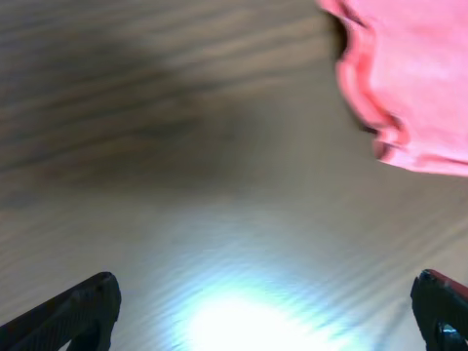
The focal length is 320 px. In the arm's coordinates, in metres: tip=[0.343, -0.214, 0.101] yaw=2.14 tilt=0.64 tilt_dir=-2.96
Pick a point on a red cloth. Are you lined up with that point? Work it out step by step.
Red cloth: at (456, 67)
Where the gripper would land if it went straight down: (218, 249)
Error right in the image ≈ 0.190 m
Error up in the image ≈ 0.145 m
Image right, in the arm's axes = (cos(yaw), sin(yaw)) = (cos(2.14), sin(2.14)) = (-0.539, 0.842)
Image up, in the arm's axes = (-sin(yaw), cos(yaw)) = (-0.842, -0.539)
Move = error right × image right + error up × image up = 0.190 × (-0.539, 0.842) + 0.145 × (-0.842, -0.539) = (-0.224, 0.082) m
Goal = tip + move = (0.343, -0.214) + (-0.224, 0.082) = (0.119, -0.132) m
Distance to move = √((-0.224)² + 0.082²) = 0.239 m
Lined up (within 0.02 m)? 0.239 ≥ 0.02, so no
